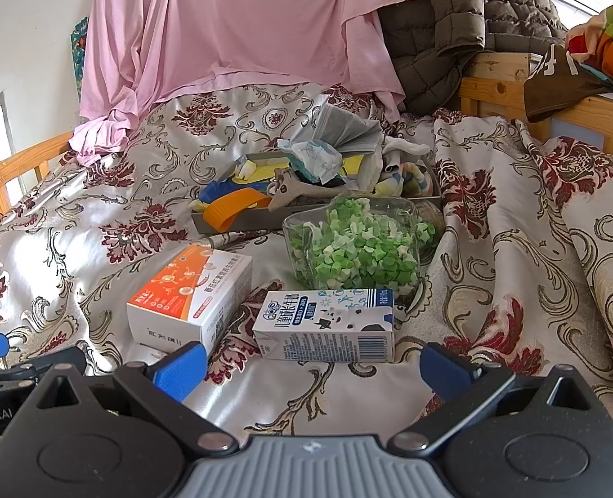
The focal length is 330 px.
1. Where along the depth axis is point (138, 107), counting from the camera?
37.1 inches.
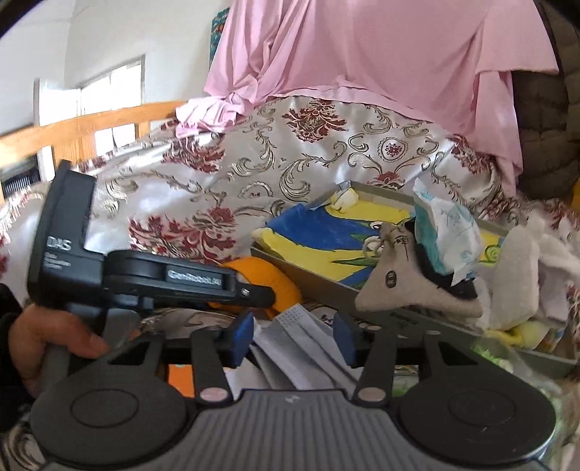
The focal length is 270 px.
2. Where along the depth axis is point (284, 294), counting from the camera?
9.0 inches.
